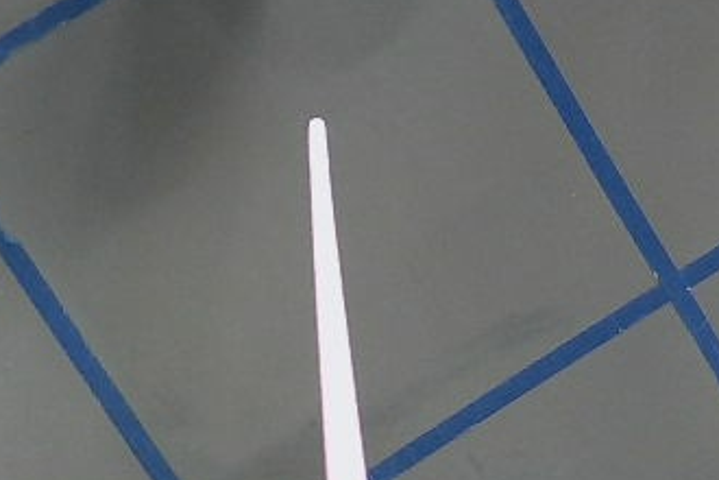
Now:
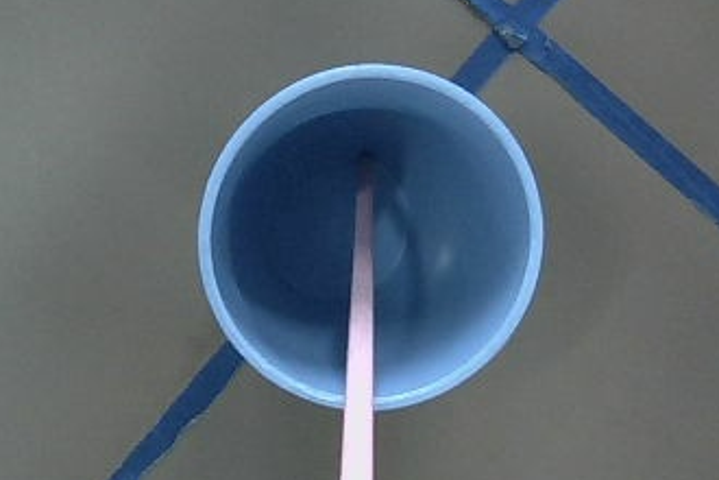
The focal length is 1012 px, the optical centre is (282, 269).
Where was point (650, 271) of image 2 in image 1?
[437, 24]
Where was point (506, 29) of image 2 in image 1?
out of view
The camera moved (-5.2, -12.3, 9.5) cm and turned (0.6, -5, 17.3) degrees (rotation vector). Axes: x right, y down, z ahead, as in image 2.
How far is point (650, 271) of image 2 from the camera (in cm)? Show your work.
Match in image 1: (437, 24)
Lens distortion: small
Without the rotation = (437, 24) rotated by (-0.6, 5, -17.3) degrees = (447, -17)
Parallax in y = -17 - 271 = -288 px
Pixels from centre = -17 - 269 = -286 px
Depth = (focal length * move down - pixels from centre * move ahead) / parallax = (1012 * (-12.3) - (-286) * 9.5) / (-288) = (-12447.6 - (-2717)) / (-288) = -9730.6 / (-288) = 33.8 cm
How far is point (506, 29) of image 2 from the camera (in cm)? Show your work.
Match in image 1: out of view, so can't triangulate
Depth by eye ≈ 33.2 cm
